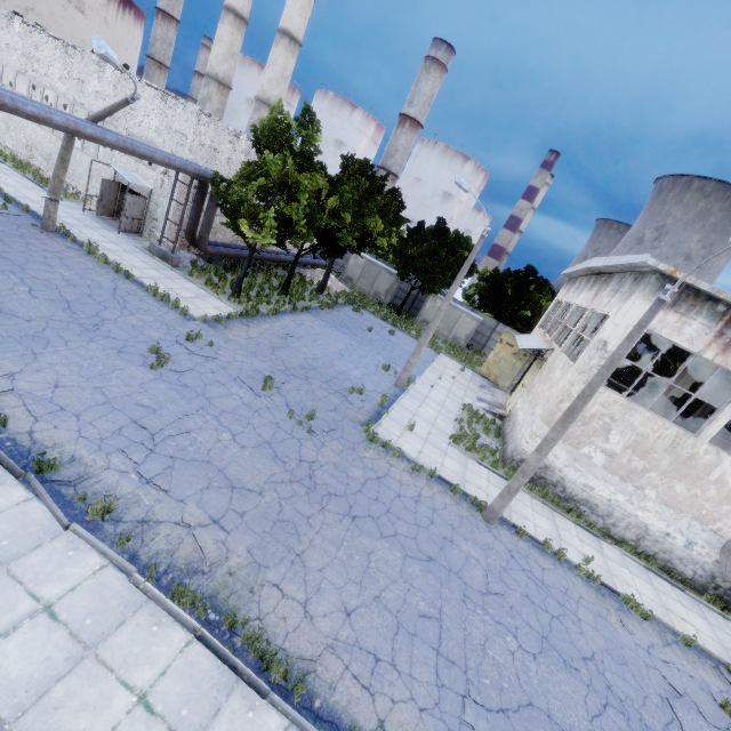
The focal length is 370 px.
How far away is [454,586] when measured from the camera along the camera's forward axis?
948 cm

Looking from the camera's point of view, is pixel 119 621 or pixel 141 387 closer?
pixel 119 621

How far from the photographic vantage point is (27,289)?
12.4 m

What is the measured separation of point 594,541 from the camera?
1476 centimetres

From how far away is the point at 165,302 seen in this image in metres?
16.1

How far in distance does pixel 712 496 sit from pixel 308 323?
2014 centimetres

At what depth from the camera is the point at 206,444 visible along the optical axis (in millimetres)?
9898

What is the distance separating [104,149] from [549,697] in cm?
4543

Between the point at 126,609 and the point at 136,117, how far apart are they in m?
25.0

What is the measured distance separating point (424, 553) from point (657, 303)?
9.22 metres

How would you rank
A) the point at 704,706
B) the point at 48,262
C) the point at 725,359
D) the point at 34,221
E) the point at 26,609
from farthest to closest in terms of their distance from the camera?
1. the point at 34,221
2. the point at 48,262
3. the point at 725,359
4. the point at 704,706
5. the point at 26,609

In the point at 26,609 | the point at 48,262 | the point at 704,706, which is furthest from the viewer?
the point at 48,262

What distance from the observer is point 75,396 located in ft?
30.6

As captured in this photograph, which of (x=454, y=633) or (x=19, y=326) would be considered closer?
(x=454, y=633)

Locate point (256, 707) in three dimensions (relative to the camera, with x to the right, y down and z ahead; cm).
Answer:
(-168, 528, 564)

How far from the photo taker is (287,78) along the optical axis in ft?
123

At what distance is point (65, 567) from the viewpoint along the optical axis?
20.0 ft

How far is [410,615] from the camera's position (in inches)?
323

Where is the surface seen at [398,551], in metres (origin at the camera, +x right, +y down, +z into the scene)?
(0.86, 4.92, 9.68)

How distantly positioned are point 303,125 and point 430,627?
1941 cm

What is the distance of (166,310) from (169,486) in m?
9.75

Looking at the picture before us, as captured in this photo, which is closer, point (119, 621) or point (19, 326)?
point (119, 621)

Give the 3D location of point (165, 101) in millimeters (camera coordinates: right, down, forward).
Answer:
(-10892, -14367, 19859)
